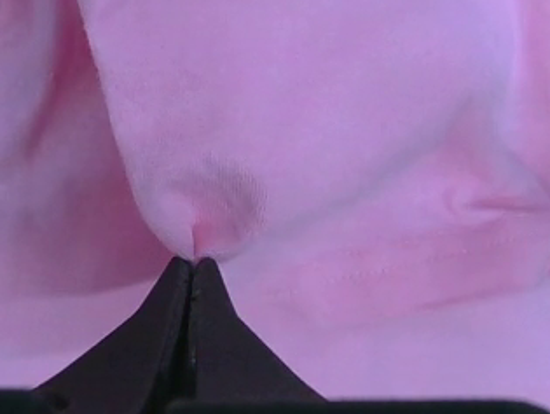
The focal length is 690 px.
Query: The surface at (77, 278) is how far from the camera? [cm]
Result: 19.6 centimeters
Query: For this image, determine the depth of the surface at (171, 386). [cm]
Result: 8.3 centimeters
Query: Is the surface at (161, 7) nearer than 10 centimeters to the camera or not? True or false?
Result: False
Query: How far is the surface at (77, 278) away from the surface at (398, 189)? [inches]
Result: 3.8 inches
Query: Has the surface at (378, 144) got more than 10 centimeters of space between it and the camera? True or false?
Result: True
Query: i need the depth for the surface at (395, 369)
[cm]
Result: 25.3 centimeters
